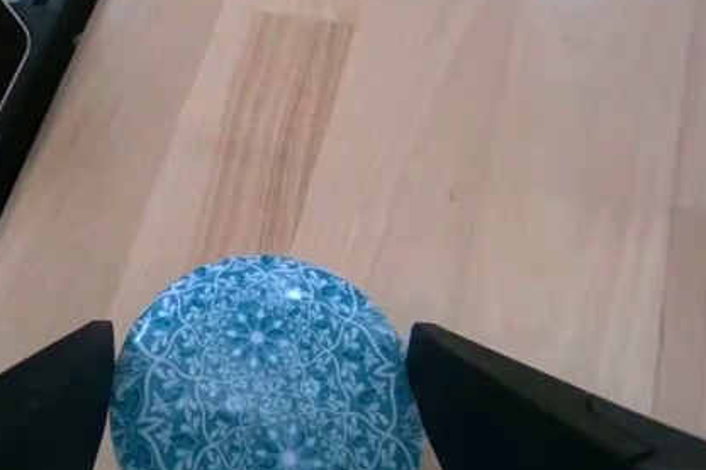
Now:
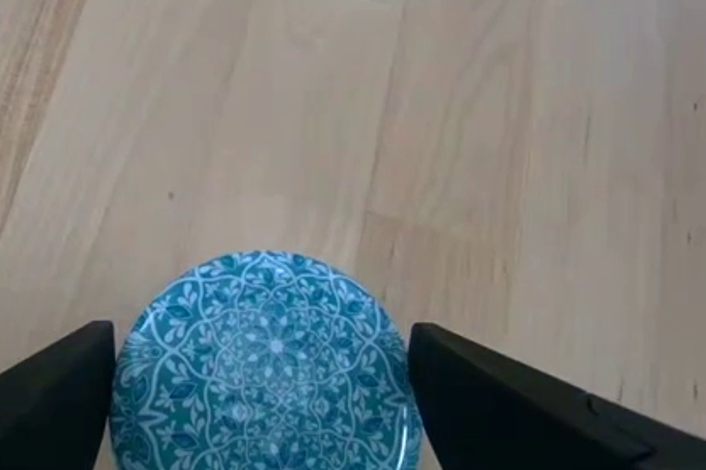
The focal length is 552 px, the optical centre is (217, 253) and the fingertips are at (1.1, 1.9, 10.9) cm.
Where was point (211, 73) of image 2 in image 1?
[481, 82]
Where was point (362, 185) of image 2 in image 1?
[664, 179]
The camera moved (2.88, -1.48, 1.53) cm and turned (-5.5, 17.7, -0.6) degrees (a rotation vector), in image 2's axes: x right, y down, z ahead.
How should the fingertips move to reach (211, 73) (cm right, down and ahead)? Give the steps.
In image 1: (481, 82)
Lens distortion: small
With the camera's turn undone = (481, 82) rotated by (5.5, -17.7, 0.6) degrees = (300, 42)
Disparity in x = 300 - 211 = 89 px
Pixels from centre = 300 - 217 = 83 px
Depth = (focal length · move right - pixels from centre · move ahead) / disparity = (552 · 2.88 - 83 · 1.53) / 89 = (1589.76 - 126.99) / 89 = 1462.77 / 89 = 16.4 cm
Right of the camera = (x - centre x) · depth / focal length = (211 - 217) · 16.4 / 552 = -0.2 cm
Down from the camera = (y - centre y) · depth / focal length = (73 - 253) · 16.4 / 552 = -5.3 cm
From the fingertips = (right, down, depth) - fingertips = (-0.2, -5.3, 16.4) - (1.1, 1.9, 10.9) = (-1.3, -7.2, 5.5) cm
Is that point where the fingertips would close? no
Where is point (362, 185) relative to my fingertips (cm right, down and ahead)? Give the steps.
In image 1: (664, 179)
Lens distortion: small
With the camera's turn undone = (664, 179) rotated by (5.5, -17.7, 0.6) degrees = (437, 144)
Disparity in x = 437 - 362 = 75 px
Pixels from centre = 437 - 217 = 220 px
Depth = (focal length · move right - pixels from centre · move ahead) / disparity = (552 · 2.88 - 220 · 1.53) / 75 = (1589.76 - 336.6) / 75 = 1253.16 / 75 = 16.7 cm
Right of the camera = (x - centre x) · depth / focal length = (362 - 217) · 16.7 / 552 = 4.4 cm
Down from the camera = (y - centre y) · depth / focal length = (185 - 253) · 16.7 / 552 = -2.1 cm
From the fingertips = (right, down, depth) - fingertips = (4.4, -2.1, 16.7) - (1.1, 1.9, 10.9) = (3.3, -4.0, 5.8) cm
Is that point where the fingertips would close? no
